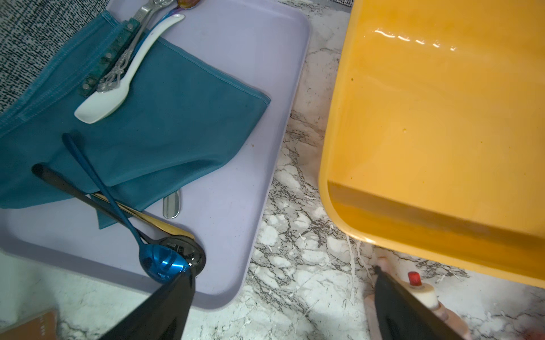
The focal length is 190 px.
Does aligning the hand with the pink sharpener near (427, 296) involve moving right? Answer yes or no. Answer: Yes
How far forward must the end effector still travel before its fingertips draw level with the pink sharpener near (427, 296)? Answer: Still 3.5 cm.
